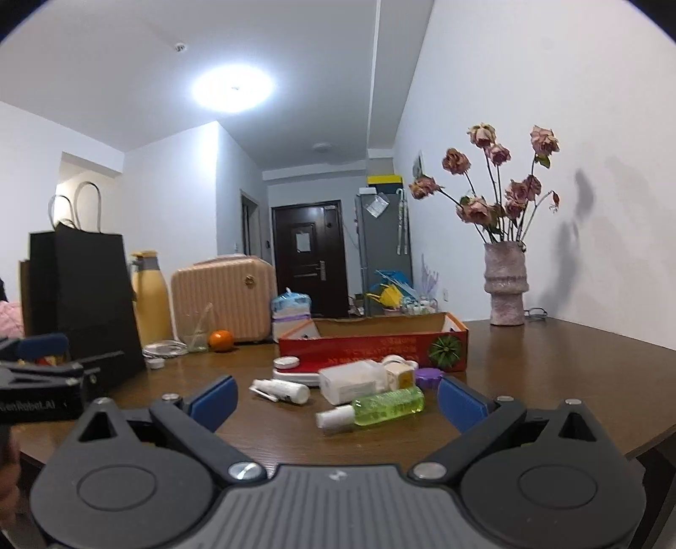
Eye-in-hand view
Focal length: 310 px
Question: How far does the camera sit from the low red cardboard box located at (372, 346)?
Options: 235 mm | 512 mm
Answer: 512 mm

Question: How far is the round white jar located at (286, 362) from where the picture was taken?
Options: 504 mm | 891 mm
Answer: 504 mm

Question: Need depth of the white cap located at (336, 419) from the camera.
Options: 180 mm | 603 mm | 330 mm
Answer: 330 mm

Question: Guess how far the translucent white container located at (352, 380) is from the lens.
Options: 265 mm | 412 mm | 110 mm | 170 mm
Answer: 412 mm

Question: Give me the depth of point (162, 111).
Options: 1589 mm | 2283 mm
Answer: 2283 mm

